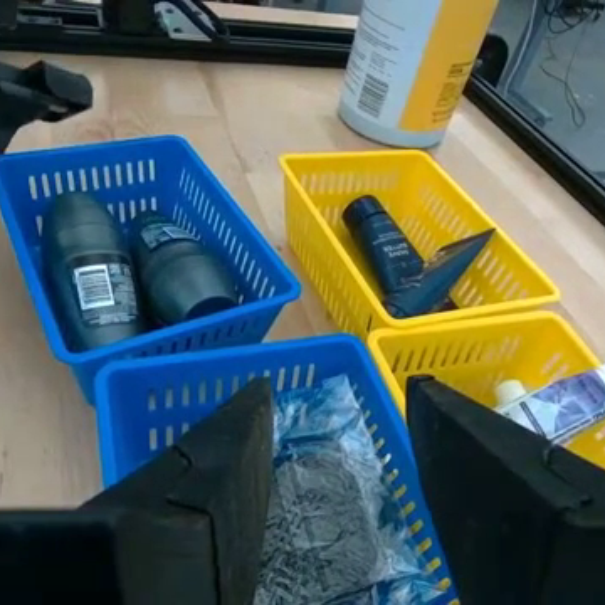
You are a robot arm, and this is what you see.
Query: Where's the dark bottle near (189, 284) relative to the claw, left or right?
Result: I'd say left.
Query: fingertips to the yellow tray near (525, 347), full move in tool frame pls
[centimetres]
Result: The TCP reaches the yellow tray near (525, 347) after a tool-frame translation of 11.3 centimetres to the right, 6.5 centimetres down and 16.3 centimetres forward.
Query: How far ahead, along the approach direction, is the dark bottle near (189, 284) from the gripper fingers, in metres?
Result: Approximately 0.158 metres.
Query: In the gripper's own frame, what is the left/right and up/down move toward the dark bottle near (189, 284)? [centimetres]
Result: Aligning the claw with the dark bottle near (189, 284) in gripper coordinates takes 5.9 centimetres to the left and 2.9 centimetres down.
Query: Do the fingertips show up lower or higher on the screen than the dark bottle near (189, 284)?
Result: The fingertips are lower in the picture.
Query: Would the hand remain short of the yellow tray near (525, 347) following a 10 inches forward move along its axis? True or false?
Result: false
